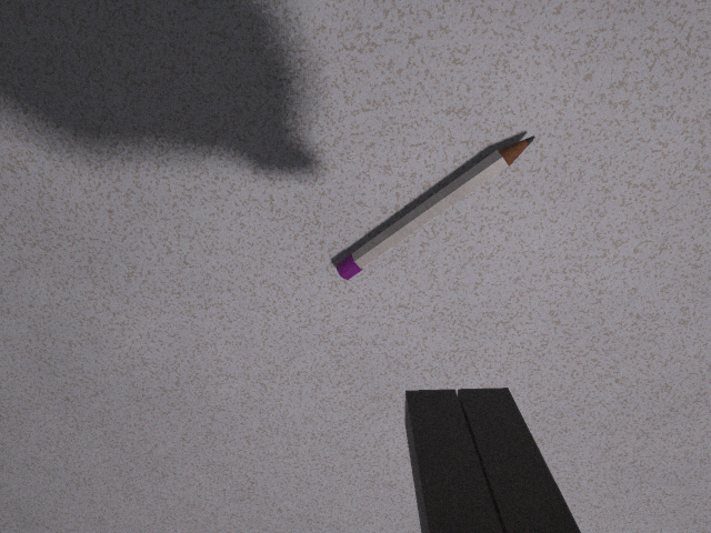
Operator: Forward distance along the approach axis, fingertips to the spot at pixel (396,392)? No need to be exact.
Robot: About 0.14 m.
Operator: Report the distance the pencil @ (431,208) lies ahead of the fingertips along the gripper's heading. No need to be exact.
Robot: Around 0.11 m forward.
Operator: Could you tell me the side and height adjustment to line the gripper up with the spot at pixel (702,499)? No need to be exact.
Robot: I'd say 0.22 m right and 0.19 m down.
Operator: Where does the spot at pixel (484,74) sit, left or right, with respect to the gripper?
Robot: Should be right.
